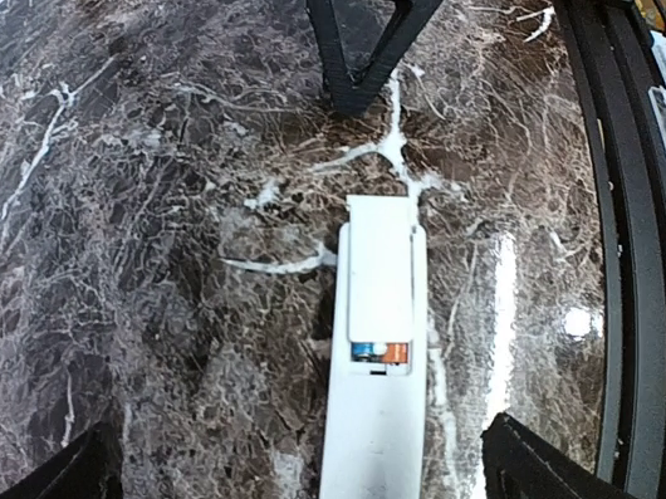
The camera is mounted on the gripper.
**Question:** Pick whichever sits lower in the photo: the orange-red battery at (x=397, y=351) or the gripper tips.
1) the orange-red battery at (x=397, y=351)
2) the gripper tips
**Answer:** 2)

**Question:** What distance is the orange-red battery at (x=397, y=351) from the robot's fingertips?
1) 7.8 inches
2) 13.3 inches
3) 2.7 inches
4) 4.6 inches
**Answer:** 3)

